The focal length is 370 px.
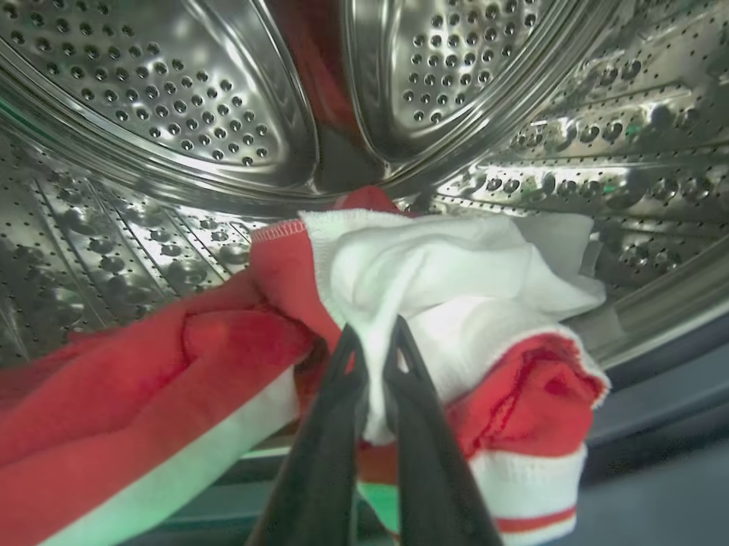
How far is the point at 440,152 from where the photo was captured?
331mm

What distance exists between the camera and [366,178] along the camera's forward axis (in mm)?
339

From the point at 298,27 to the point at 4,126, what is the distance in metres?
0.218

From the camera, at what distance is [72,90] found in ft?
0.873

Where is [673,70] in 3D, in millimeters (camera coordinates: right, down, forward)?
(203, -134, 234)

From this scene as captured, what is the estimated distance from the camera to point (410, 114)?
1.025ft

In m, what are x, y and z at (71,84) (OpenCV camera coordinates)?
(-0.207, -0.134, 0.264)

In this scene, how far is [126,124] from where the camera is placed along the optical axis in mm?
285

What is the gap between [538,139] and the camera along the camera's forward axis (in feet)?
0.963

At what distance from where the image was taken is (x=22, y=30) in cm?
23.8

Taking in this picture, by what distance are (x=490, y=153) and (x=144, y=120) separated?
0.277 meters

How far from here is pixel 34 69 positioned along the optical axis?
0.830 ft

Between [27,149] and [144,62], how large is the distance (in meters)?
0.107

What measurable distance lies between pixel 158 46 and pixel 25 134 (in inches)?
4.64
